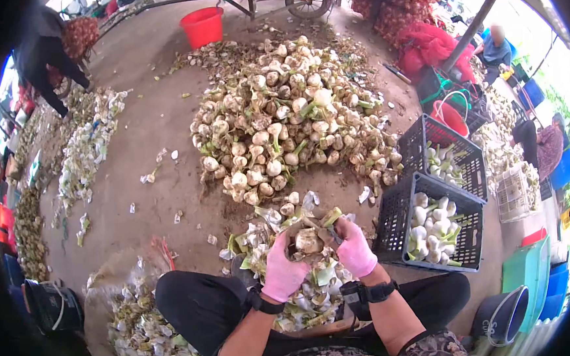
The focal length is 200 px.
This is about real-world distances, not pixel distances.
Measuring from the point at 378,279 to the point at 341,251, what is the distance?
9.3 cm

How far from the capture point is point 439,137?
723 millimetres

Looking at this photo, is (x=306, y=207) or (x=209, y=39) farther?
(x=209, y=39)

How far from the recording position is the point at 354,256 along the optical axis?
30.4 centimetres

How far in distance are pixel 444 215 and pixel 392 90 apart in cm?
82.5

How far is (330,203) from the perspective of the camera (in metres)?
0.762

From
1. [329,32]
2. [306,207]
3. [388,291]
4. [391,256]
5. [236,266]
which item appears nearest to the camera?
[388,291]

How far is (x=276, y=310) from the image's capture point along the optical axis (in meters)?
0.305

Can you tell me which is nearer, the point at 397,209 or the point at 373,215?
the point at 397,209

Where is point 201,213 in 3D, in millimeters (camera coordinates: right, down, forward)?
(-325, 138, 732)

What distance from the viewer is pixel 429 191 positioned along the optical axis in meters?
0.639

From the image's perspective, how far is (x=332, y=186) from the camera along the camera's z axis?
2.583ft

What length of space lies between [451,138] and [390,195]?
446mm

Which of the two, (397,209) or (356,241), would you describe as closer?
(356,241)

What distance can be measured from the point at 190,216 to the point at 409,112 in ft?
4.065

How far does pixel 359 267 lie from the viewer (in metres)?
0.302

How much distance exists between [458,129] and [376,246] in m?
0.805

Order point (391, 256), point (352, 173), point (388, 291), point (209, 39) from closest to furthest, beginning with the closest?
point (388, 291), point (391, 256), point (352, 173), point (209, 39)

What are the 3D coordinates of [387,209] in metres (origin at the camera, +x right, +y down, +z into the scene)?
(0.397, 0.126, 0.708)

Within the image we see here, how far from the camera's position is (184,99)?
931 mm

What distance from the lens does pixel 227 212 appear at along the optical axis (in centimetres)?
73.2

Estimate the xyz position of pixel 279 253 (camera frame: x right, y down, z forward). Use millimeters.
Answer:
(-10, 131, 332)

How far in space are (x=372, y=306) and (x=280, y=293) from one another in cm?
17.6
